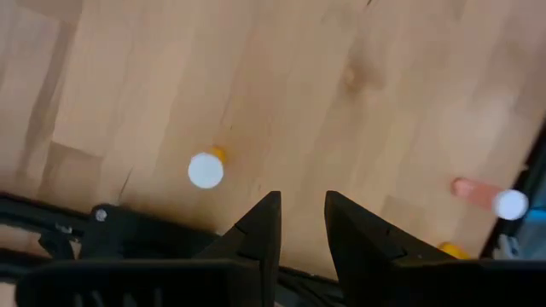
Operator: How far left or right of the fingertips is the pink bottle at 507,201 (metres)?
Robot: Right: 0.200 metres
Operator: Approach-axis distance from fingertips to the pink bottle at 507,201, please. I need it in metres.
Robot: Approximately 0.123 metres
